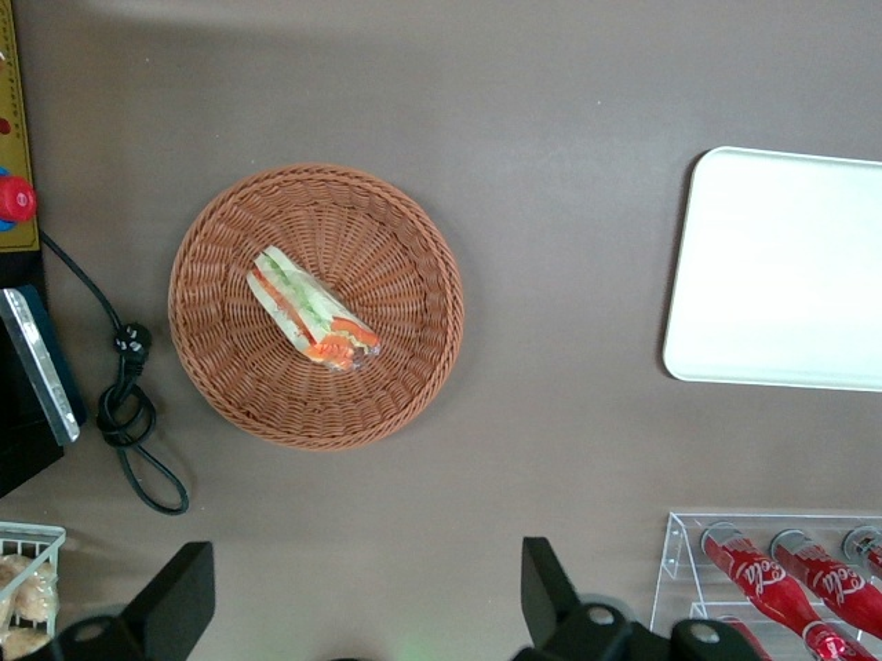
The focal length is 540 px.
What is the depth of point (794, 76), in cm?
57.7
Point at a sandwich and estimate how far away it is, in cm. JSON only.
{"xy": [313, 310], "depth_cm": 48.0}
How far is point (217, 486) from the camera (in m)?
0.62
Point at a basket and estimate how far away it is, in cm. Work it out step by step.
Position in the image: (401, 234)
Opposite edges: (168, 307), (462, 307)
Size in pixels = 462 − 168 = 294 px
Real size ≈ 29.1 cm
Depth = focal length × real size ÷ size in pixels = 540 × 29.1 ÷ 294 = 53.4 cm
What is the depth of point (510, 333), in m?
0.61
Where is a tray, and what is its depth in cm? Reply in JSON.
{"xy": [786, 269], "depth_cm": 61.6}
